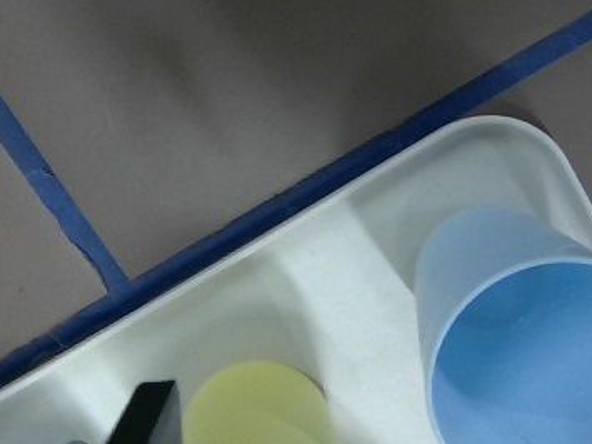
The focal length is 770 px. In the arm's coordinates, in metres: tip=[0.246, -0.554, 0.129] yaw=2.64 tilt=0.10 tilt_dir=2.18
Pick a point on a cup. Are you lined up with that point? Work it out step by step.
Cup: pixel (544, 343)
Going straight down, the gripper lands at: (355, 214)
Offset right in the image ~ 0.067 m
Offset up in the image ~ -0.047 m
Image right, in the arm's axes = (cos(yaw), sin(yaw)) = (cos(2.64), sin(2.64)) = (-0.877, 0.481)
Image up, in the arm's axes = (-sin(yaw), cos(yaw)) = (-0.481, -0.877)
Move = offset right * image right + offset up * image up = 0.067 * (-0.877, 0.481) + (-0.047) * (-0.481, -0.877) = (-0.036, 0.073) m
New position = tip + move = (0.246, -0.554) + (-0.036, 0.073) = (0.210, -0.481) m
Length of the move = sqrt((-0.036)**2 + 0.073**2) = 0.081 m
Lined up (within 0.02 m)? 0.081 >= 0.02, so no
